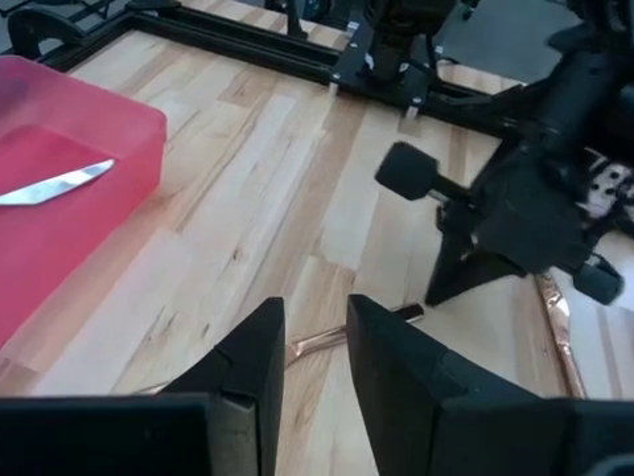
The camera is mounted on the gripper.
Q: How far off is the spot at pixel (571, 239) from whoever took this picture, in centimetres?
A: 26.8 cm
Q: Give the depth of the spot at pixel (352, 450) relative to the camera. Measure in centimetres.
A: 27.9 cm
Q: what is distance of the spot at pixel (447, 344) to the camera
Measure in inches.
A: 13.7 in
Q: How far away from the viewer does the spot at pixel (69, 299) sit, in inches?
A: 12.0 in
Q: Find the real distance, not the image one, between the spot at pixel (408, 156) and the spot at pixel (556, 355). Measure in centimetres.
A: 20.5 cm
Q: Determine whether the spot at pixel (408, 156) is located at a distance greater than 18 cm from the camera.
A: yes
